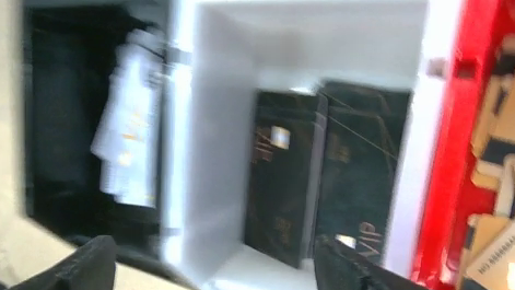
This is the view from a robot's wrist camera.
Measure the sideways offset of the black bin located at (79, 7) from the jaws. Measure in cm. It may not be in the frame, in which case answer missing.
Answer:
The off-center distance of the black bin located at (79, 7) from the gripper centerline is 7.6 cm to the left.
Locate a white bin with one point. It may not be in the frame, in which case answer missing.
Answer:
(297, 13)
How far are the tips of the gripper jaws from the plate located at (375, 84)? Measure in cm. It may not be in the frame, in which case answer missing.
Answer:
missing
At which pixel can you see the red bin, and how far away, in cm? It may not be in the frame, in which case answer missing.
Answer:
(478, 61), 14.6 cm
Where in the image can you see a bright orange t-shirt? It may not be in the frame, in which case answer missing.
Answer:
missing
